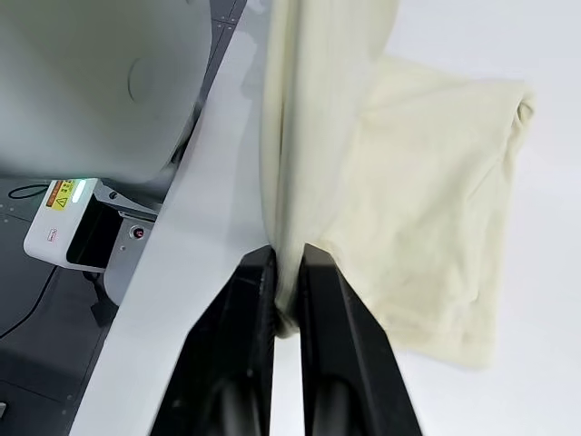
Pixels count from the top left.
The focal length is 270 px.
camera depth of the cloth at pixel (426, 191): 21.4 centimeters
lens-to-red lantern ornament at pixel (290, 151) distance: not in the image
viewer distance to the white box: 63.3 centimeters
Euclidean the spot at (173, 205)–the spot at (186, 173): 2.7 centimeters
